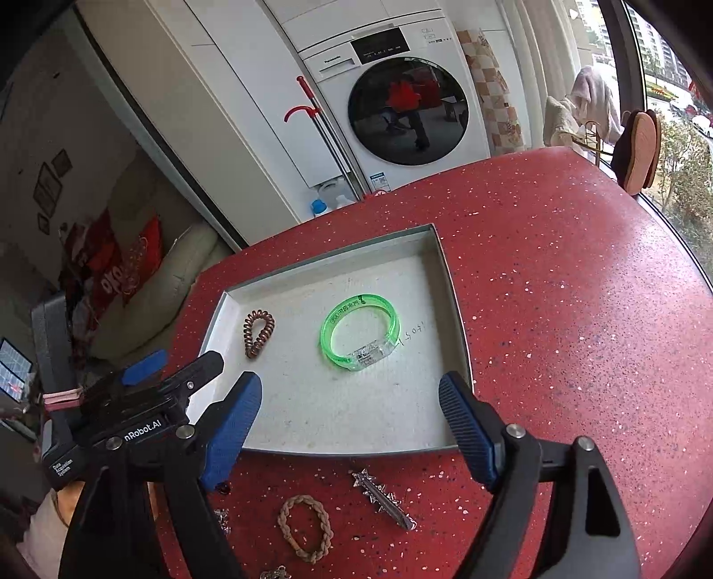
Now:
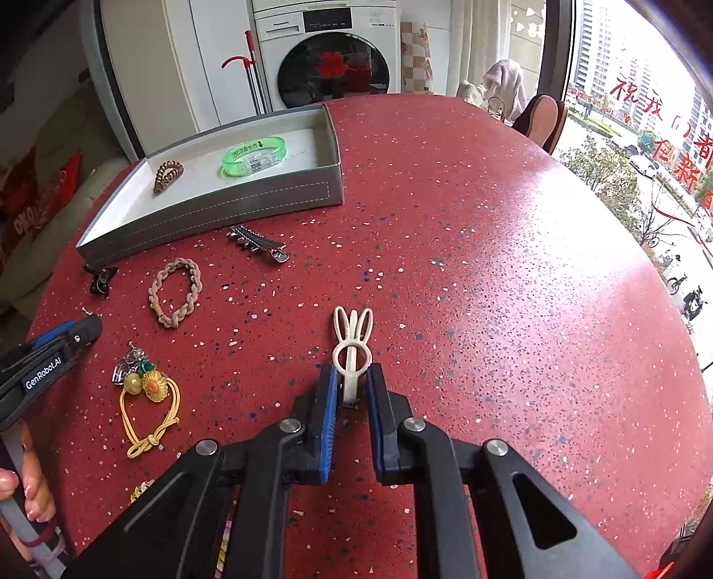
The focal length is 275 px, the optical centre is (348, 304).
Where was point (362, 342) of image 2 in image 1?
out of view
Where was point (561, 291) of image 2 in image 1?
out of view
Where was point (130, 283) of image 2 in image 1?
[253, 491]
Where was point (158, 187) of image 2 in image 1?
[251, 350]
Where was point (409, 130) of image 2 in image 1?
[541, 254]
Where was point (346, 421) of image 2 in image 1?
out of view
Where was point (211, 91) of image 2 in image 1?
[281, 143]
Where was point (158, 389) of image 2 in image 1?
out of view
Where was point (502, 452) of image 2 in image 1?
on the gripper
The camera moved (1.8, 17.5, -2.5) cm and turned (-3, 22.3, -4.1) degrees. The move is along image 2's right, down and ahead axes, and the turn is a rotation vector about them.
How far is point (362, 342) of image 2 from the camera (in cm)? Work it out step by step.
Match in image 1: out of view, so can't triangulate
Depth by eye: about 13.7 cm
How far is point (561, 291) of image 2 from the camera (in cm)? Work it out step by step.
Match in image 1: out of view, so can't triangulate
Depth by eye: about 14.8 cm
